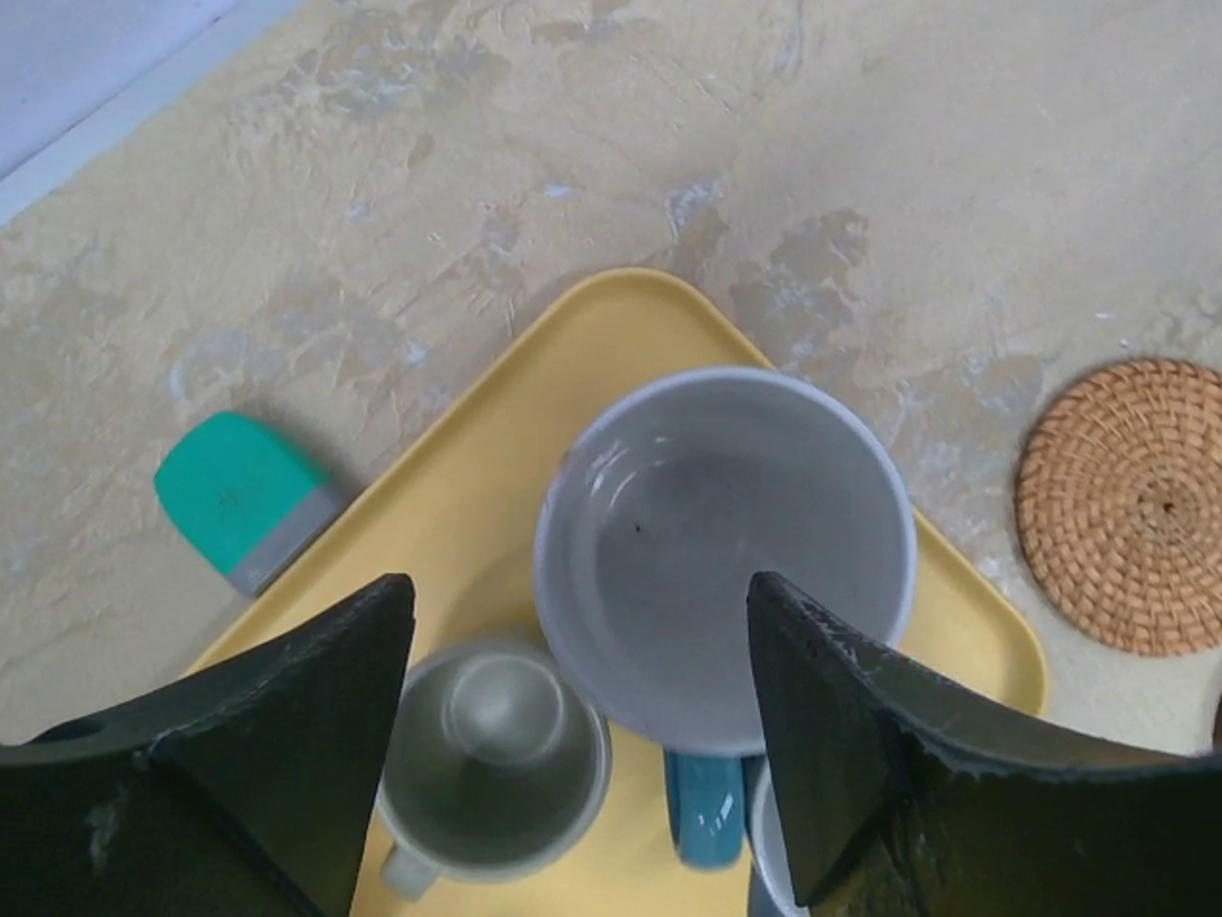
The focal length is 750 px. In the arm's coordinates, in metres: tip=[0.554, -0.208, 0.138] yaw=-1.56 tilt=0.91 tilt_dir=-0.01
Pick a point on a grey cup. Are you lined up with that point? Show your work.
Grey cup: pixel (499, 759)
Going straight down, the gripper lands at: (581, 582)
Error right in the picture: about -0.029 m
Error up in the picture: about -0.066 m
Picture right, in the arm's axes = (cos(yaw), sin(yaw)) = (cos(-1.56), sin(-1.56)) = (0.011, -1.000)
Picture up, in the arm's axes = (-sin(yaw), cos(yaw)) = (1.000, 0.011)
Move = error right * picture right + error up * picture up = -0.029 * (0.011, -1.000) + (-0.066) * (1.000, 0.011) = (-0.066, 0.028) m
New position = tip + move = (0.554, -0.208) + (-0.066, 0.028) = (0.488, -0.180) m
Length of the move = sqrt((-0.066)^2 + 0.028^2) = 0.072 m
Lined up (within 0.02 m)? 0.072 >= 0.02, so no
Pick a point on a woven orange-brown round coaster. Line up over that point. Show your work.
Woven orange-brown round coaster: pixel (1117, 491)
Going straight down, the gripper lands at: (581, 582)
Error right in the picture: about 0.192 m
Error up in the picture: about 0.024 m
Picture right, in the arm's axes = (cos(yaw), sin(yaw)) = (cos(-1.56), sin(-1.56)) = (0.011, -1.000)
Picture up, in the arm's axes = (-sin(yaw), cos(yaw)) = (1.000, 0.011)
Move = error right * picture right + error up * picture up = 0.192 * (0.011, -1.000) + 0.024 * (1.000, 0.011) = (0.026, -0.192) m
New position = tip + move = (0.554, -0.208) + (0.026, -0.192) = (0.580, -0.400) m
Length of the move = sqrt(0.026^2 + (-0.192)^2) = 0.194 m
Already lined up (within 0.02 m)? 0.194 >= 0.02, so no
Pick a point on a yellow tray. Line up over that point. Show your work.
Yellow tray: pixel (447, 516)
Going straight down, the gripper lands at: (581, 582)
Error right in the picture: about -0.047 m
Error up in the picture: about 0.016 m
Picture right, in the arm's axes = (cos(yaw), sin(yaw)) = (cos(-1.56), sin(-1.56)) = (0.011, -1.000)
Picture up, in the arm's axes = (-sin(yaw), cos(yaw)) = (1.000, 0.011)
Move = error right * picture right + error up * picture up = -0.047 * (0.011, -1.000) + 0.016 * (1.000, 0.011) = (0.015, 0.047) m
New position = tip + move = (0.554, -0.208) + (0.015, 0.047) = (0.569, -0.161) m
Length of the move = sqrt(0.015^2 + 0.047^2) = 0.049 m
Already lined up (within 0.02 m)? 0.049 >= 0.02, so no
